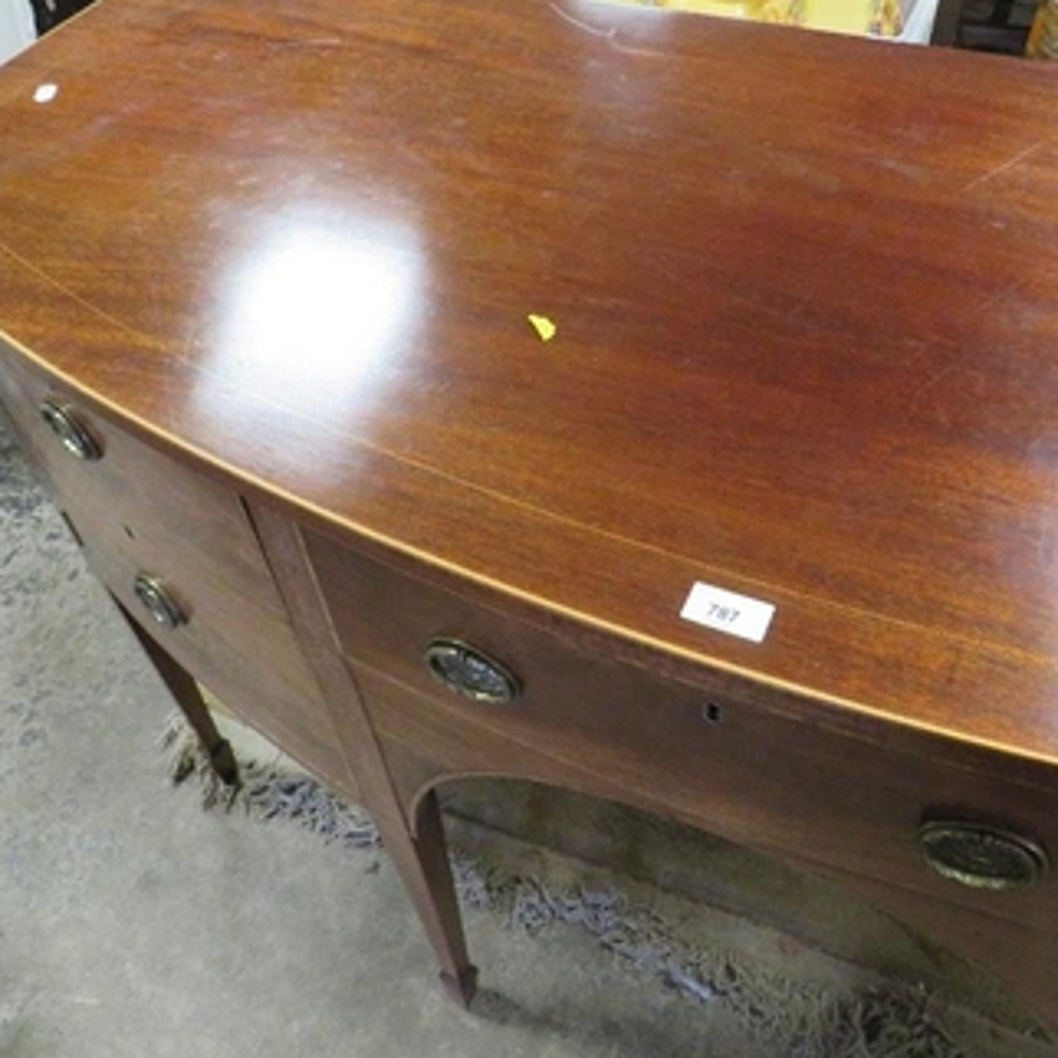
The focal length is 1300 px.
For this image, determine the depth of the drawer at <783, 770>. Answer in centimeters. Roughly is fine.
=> The camera is 85 cm from the drawer at <783, 770>.
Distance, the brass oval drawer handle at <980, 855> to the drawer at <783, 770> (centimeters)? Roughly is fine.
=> Close to 13 cm.
